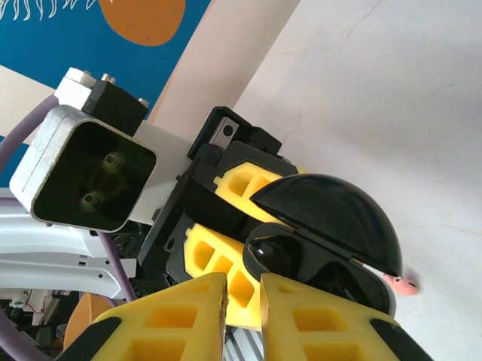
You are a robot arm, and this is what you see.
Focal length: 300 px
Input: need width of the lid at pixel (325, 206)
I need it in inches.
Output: 0.7 inches
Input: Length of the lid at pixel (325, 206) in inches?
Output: 1.5 inches
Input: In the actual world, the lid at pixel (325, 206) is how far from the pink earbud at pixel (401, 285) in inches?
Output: 9.8 inches
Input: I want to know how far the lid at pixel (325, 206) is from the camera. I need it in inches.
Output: 3.2 inches
